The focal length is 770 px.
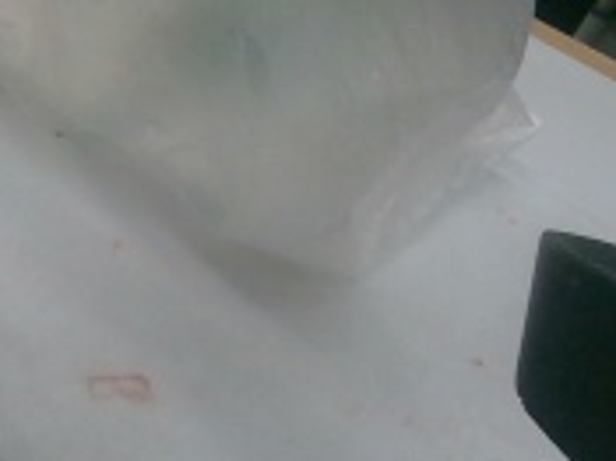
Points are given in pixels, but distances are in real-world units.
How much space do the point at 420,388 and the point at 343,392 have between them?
23 mm

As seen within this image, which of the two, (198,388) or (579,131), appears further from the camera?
(579,131)

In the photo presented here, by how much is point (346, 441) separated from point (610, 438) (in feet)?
0.30

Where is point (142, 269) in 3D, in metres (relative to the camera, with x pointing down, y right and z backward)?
(0.010, -0.043, -0.191)

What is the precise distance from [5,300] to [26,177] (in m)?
0.05

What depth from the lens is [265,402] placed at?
0.17 m

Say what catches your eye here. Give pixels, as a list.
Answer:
- bag (230,26)

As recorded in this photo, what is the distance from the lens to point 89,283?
18.1cm

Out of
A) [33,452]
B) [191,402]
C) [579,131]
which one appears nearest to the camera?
[33,452]

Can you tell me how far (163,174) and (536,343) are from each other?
0.14 m

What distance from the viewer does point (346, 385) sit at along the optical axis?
0.19 metres

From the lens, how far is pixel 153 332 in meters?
0.18

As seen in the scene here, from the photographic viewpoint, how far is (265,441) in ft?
0.55

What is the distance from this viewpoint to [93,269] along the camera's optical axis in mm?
185

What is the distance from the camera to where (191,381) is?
0.560 ft

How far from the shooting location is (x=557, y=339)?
0.320 ft

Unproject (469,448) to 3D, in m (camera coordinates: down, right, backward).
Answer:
(0.052, 0.037, -0.189)
